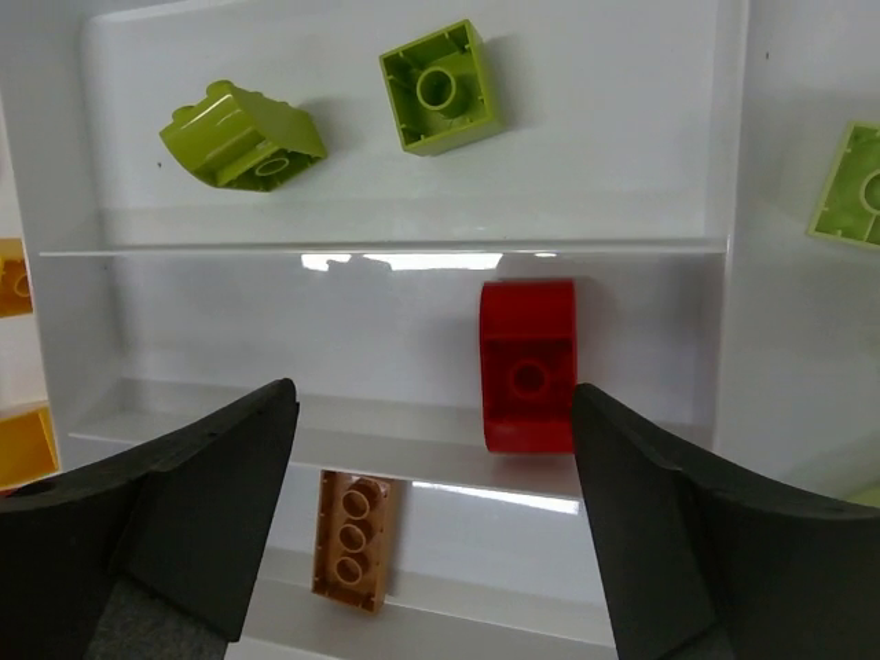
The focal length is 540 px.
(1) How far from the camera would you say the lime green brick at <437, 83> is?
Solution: 0.17 m
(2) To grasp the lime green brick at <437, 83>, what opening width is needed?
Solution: 0.03 m
